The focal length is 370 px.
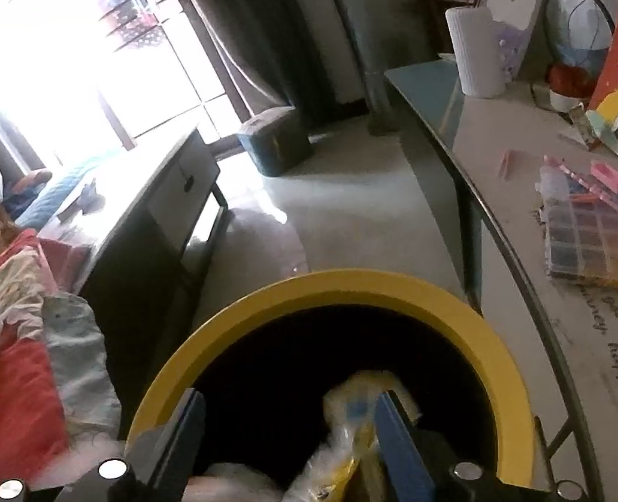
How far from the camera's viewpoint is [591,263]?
10.82 inches

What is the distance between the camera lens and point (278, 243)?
1289 millimetres

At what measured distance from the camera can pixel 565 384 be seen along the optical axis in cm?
23.3

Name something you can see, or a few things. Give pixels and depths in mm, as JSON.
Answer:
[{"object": "bead box", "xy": [597, 238], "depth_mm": 289}, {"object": "yellow-rimmed black trash bin", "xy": [472, 326], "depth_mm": 210}, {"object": "low cabinet", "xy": [166, 194], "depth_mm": 1115}]

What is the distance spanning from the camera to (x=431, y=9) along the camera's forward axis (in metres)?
1.269

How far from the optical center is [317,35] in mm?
1631

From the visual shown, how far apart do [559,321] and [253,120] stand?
168.4 centimetres

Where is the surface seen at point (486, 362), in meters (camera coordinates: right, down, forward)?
(0.106, 0.062, 0.192)

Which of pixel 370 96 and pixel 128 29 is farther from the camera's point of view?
pixel 128 29

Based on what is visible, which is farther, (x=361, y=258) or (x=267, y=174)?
(x=267, y=174)

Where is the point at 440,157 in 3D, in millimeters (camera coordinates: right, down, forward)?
(223, -164, 587)

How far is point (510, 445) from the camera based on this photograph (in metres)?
0.149

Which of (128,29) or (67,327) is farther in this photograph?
(128,29)

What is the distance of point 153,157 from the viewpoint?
1224 millimetres

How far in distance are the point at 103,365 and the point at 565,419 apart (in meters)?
0.483

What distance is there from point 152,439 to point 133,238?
0.929 meters

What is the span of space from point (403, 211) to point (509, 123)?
2.106ft

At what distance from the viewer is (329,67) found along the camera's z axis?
68.80 inches
